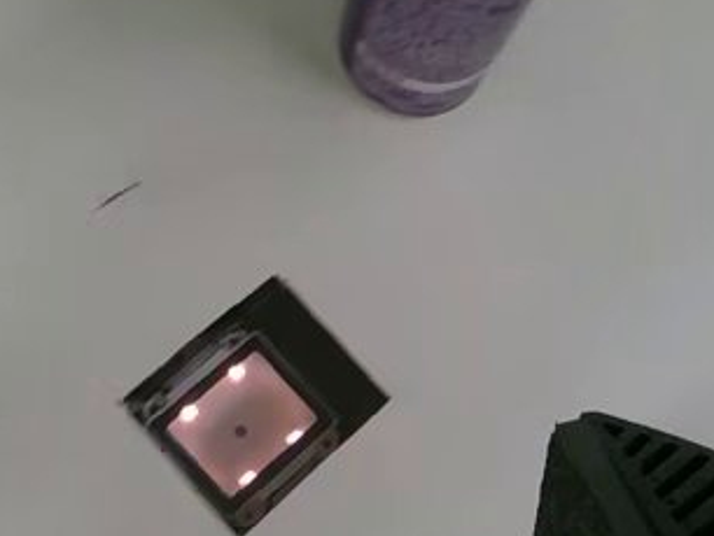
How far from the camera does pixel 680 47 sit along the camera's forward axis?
0.381 meters

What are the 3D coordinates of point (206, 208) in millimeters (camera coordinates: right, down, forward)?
(-54, -21, 323)

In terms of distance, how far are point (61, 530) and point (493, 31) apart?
0.211 m

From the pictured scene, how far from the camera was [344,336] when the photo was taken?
31.8 centimetres

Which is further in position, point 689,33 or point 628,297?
point 689,33

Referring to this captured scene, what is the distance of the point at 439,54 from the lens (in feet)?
1.009

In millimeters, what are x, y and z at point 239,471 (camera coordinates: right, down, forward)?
(-39, 68, 296)

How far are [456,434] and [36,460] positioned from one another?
0.465 ft

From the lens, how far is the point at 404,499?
30.4 cm

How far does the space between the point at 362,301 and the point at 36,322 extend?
113mm

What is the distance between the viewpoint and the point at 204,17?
13.61 inches

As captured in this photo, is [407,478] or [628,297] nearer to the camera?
[407,478]

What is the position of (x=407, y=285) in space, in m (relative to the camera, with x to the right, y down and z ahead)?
(0.017, 0.007, 0.328)

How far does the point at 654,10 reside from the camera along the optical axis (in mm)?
384

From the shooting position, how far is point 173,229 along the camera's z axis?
0.318 metres

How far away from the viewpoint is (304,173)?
1.096 ft

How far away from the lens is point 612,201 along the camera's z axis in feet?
1.162

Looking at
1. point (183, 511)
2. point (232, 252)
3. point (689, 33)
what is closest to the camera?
point (183, 511)

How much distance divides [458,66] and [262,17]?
0.267 ft

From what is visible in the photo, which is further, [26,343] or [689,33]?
[689,33]

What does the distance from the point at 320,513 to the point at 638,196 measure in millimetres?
170

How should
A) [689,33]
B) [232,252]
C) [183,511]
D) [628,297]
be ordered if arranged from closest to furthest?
[183,511], [232,252], [628,297], [689,33]

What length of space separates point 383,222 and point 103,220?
0.099 m
